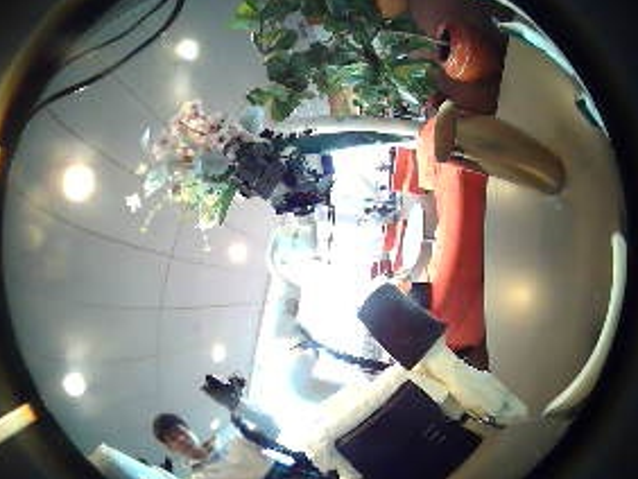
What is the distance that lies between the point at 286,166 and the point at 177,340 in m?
2.50

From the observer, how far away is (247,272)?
286.6 cm

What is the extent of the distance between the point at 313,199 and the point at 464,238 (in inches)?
32.97

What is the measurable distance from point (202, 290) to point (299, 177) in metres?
2.38

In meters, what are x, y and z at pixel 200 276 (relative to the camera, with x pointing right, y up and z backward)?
(-1.536, -0.481, -1.898)

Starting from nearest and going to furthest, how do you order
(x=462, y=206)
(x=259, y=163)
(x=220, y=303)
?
(x=259, y=163) < (x=462, y=206) < (x=220, y=303)

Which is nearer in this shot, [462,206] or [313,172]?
[313,172]

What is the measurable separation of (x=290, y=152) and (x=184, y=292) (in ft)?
7.36

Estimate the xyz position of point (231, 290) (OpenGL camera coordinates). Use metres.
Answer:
(-1.402, -0.820, -2.500)

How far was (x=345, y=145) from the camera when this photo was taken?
0.861 ft

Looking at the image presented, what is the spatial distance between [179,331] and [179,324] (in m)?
0.10

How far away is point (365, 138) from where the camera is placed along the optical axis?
9.71 inches

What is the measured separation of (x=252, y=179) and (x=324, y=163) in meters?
0.17

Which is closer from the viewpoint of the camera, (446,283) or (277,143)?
(277,143)

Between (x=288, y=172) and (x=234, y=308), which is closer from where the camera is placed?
(x=288, y=172)

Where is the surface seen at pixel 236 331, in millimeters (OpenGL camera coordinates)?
(-1466, -1634, -2620)

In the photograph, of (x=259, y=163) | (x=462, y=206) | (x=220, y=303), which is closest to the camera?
(x=259, y=163)

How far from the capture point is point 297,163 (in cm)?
26.9

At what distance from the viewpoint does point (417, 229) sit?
1.96 metres

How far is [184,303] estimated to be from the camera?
1652 millimetres

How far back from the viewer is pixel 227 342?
2.39 m

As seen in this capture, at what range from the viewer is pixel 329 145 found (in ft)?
0.89

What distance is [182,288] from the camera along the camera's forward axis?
1627mm
